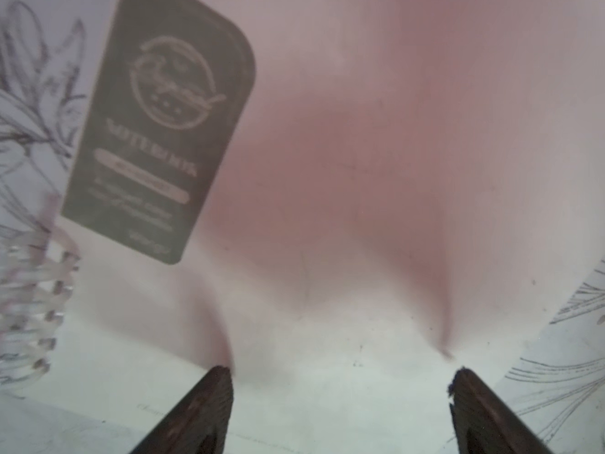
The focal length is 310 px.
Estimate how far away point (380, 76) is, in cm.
7.5
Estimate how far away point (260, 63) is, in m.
0.071
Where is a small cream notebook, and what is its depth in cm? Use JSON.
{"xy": [484, 94], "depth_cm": 8.0}
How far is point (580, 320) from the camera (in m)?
0.113
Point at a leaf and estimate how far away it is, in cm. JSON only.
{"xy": [58, 77], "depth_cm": 7.5}
